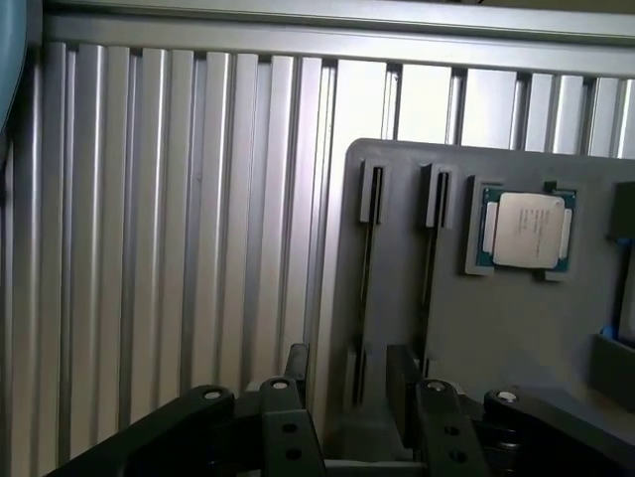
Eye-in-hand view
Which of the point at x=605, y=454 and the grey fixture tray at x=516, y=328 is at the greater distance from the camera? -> From the camera's viewpoint, the farther of the point at x=605, y=454 and the grey fixture tray at x=516, y=328 is the grey fixture tray at x=516, y=328.
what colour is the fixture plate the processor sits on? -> dark grey
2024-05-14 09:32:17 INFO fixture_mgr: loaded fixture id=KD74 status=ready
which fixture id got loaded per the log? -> The log shows fixture id KD74 was loaded.
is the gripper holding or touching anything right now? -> no, nothing in the jaws
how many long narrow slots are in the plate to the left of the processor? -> There are two long narrow slots left of the processor.
